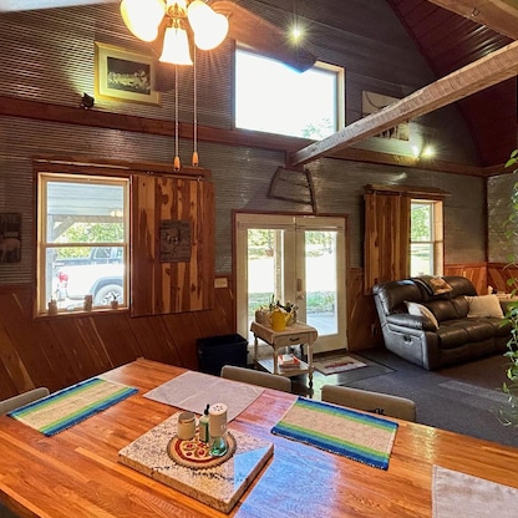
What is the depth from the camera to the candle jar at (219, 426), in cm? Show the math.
Edges: (218, 402), (218, 456)
True size parallel to the image plane ≈ 20.1 cm
Size in pixels = 456 - 402 = 54 px
Focal length ≈ 340 px
Distance = focal length · true size / size in pixels = 340 · 20.1 / 54 = 126.6 cm
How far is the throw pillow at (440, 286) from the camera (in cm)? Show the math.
Edges: (429, 286), (451, 286)
True size parallel to the image plane ≈ 31.2 cm
Size in pixels = 451 - 429 = 22 px
Distance = focal length · true size / size in pixels = 340 · 31.2 / 22 = 482.2 cm
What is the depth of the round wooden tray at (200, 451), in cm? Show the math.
Edges: (166, 451), (236, 448)
True size parallel to the image plane ≈ 25.6 cm
Size in pixels = √((236 - 166)² + (451 - 448)²) = 70 px
Distance = focal length · true size / size in pixels = 340 · 25.6 / 70 = 124.3 cm
